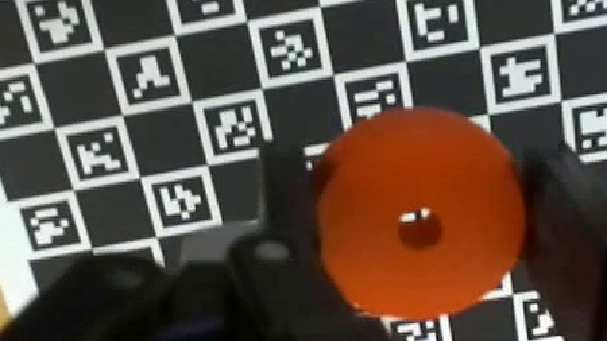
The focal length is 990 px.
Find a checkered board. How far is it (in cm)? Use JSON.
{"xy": [219, 20], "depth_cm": 26.5}
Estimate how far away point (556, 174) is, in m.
0.152
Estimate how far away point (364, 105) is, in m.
0.273
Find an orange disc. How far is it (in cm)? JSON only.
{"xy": [424, 213], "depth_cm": 16.6}
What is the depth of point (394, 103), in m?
0.272
